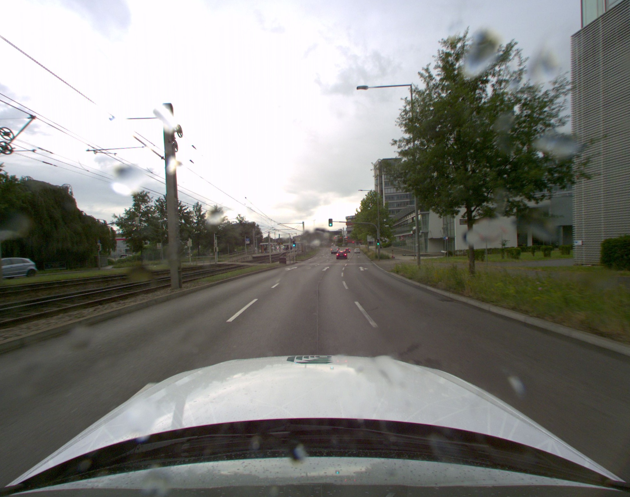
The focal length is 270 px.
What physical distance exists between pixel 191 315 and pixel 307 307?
301 cm

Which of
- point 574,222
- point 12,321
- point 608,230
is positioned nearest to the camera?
point 12,321

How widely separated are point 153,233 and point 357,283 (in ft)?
131

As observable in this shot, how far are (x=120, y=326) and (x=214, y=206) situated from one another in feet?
239

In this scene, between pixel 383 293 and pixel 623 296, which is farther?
pixel 383 293

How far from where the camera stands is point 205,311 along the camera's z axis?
7147 mm

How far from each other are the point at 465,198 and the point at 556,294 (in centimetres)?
434

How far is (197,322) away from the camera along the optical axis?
6.11 m

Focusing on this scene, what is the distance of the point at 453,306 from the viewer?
25.4 feet

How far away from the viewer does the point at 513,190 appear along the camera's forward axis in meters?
8.91

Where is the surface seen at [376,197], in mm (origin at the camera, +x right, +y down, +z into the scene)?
(10566, -8704, 48110)

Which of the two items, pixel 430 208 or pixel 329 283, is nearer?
pixel 430 208

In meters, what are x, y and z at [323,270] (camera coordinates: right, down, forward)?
(0.69, 1.84, 23.18)

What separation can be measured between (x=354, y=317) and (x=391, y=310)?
4.52ft

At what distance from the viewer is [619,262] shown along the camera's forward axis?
11586mm

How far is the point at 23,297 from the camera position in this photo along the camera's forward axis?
8.88 m

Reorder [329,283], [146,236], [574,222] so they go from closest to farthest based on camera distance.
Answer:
[329,283] < [574,222] < [146,236]

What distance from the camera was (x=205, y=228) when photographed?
58968mm

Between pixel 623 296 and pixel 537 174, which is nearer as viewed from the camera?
pixel 623 296

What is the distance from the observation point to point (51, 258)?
103ft

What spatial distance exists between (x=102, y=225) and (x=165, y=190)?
92.2 feet

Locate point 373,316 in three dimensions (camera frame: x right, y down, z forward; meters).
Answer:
(1.39, 1.61, 6.59)

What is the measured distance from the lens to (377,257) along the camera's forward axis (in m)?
40.6
